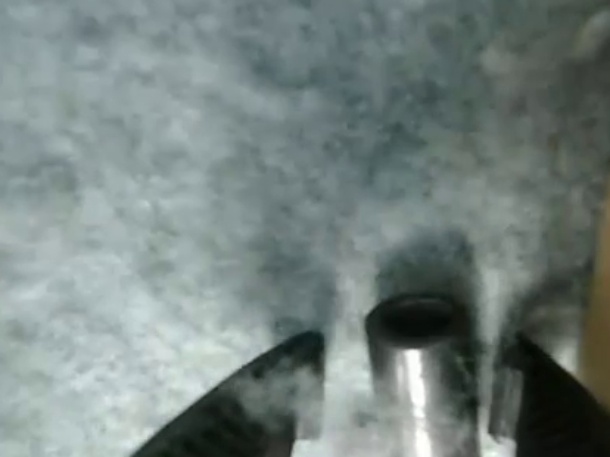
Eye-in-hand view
Question: camera to the dark metal sleeve at (423, 392) distance pls
[m]
Answer: 0.102

Question: Is the point at (485, 406) out past 0.05 m from the camera? Reply YES or NO.
Answer: YES

Question: So how far away from us is the point at (36, 14) in this picture in m?
Answer: 0.094

Question: How far is the point at (264, 417) from me, looking through this camera in m?
Answer: 0.101

Question: what depth is the point at (59, 109) at
[m]
Answer: 0.099

Question: Looking at this photo, what's the depth of the point at (16, 62) in m?
Answer: 0.097

Question: distance from camera to the point at (233, 22) in m?
Answer: 0.091

